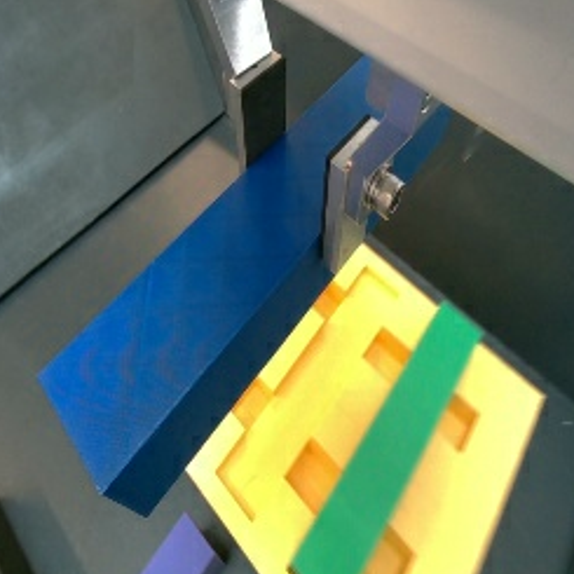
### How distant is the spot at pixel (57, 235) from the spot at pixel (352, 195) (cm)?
Around 41.8 cm, point to point.

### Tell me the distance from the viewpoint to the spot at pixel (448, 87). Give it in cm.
6.6 cm from the camera.

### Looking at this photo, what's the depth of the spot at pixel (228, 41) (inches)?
Maybe 5.2 in.

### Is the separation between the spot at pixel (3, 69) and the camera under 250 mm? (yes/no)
no

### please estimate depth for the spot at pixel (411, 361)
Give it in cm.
Looks like 29.0 cm.

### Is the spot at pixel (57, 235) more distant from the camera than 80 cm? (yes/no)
no

